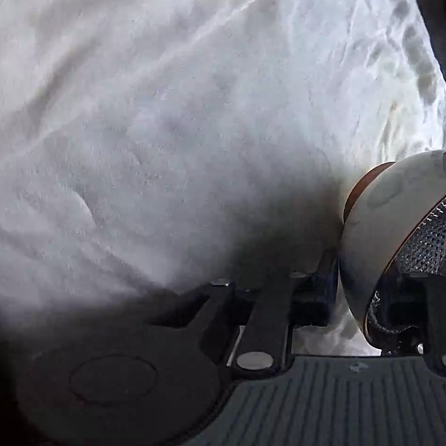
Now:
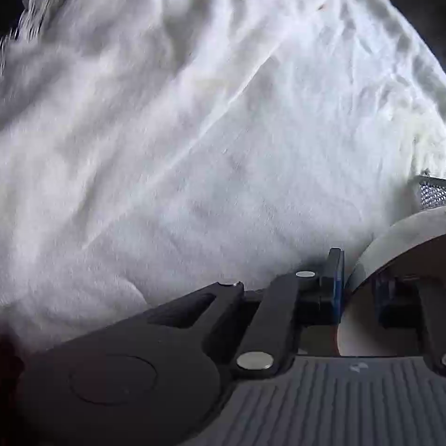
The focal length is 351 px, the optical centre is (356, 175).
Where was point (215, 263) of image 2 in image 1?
[178, 189]
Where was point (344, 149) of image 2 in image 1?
[328, 95]
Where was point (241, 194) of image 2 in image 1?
[220, 117]
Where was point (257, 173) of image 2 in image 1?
[240, 98]
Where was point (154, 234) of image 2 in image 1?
[117, 142]
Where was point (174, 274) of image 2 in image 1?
[130, 194]
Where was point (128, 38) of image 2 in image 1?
out of view
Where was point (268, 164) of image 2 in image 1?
[254, 91]
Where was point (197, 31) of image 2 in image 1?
out of view
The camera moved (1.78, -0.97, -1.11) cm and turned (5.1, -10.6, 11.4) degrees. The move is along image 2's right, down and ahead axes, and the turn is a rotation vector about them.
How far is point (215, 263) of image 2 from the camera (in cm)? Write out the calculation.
Same point in image 1: (178, 189)
Lens distortion: too large to triangulate
Estimated depth ~ 12.1 cm
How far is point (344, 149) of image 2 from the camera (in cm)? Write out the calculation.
Same point in image 1: (328, 95)
Lens distortion: small
Corrected for the turn = (328, 95) rotated by (-5.1, 10.6, -11.4) degrees = (381, 128)
Disparity in x = 381 - 344 = 37 px
Pixels from centre = 381 - 356 = 25 px
Depth = (focal length * move right - pixels from centre * move ahead) / disparity = (351 * 1.78 - 25 * (-1.11)) / 37 = (624.78 - (-27.75)) / 37 = 652.53 / 37 = 17.6 cm
